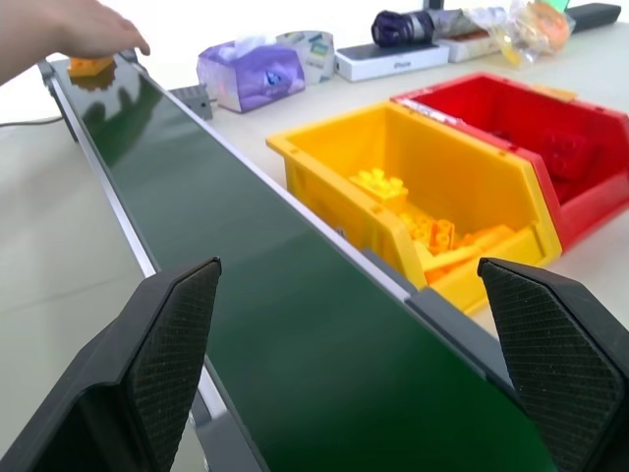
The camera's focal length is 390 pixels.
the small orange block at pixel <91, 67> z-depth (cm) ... 46
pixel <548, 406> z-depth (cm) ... 7
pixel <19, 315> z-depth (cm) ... 27
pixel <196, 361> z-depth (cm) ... 9
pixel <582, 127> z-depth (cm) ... 31
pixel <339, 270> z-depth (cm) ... 18
